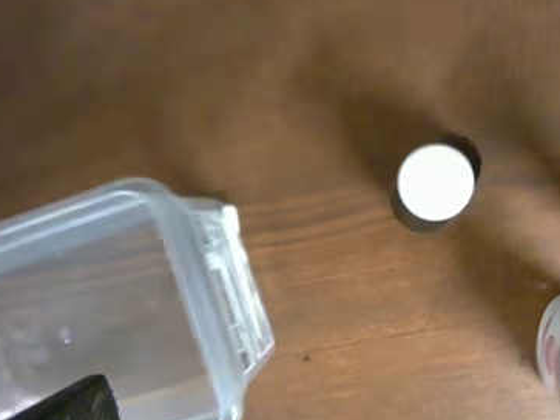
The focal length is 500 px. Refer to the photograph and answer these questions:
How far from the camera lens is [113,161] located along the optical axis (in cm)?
36.2

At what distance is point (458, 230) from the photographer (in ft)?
0.962

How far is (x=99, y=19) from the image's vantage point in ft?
1.182

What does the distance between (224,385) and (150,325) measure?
0.444 ft

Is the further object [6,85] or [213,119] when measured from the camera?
[6,85]

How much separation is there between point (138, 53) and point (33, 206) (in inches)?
5.22

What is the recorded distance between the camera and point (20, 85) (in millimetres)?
381

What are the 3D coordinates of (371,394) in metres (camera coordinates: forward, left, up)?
(0.315, -0.059, -0.119)

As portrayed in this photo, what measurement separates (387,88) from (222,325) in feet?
0.558

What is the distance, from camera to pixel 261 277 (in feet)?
1.092

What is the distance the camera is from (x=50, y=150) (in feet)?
1.234

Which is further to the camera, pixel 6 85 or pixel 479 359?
pixel 6 85

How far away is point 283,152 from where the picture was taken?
0.325 m

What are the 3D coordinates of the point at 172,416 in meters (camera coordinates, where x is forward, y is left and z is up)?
(0.357, 0.073, -0.142)

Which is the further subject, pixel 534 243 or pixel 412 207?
pixel 534 243

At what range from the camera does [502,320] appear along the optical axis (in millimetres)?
288

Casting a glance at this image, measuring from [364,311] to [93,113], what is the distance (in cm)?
22.7

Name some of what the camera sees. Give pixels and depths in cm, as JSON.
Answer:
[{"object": "white cap", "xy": [437, 181], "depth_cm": 19.0}]
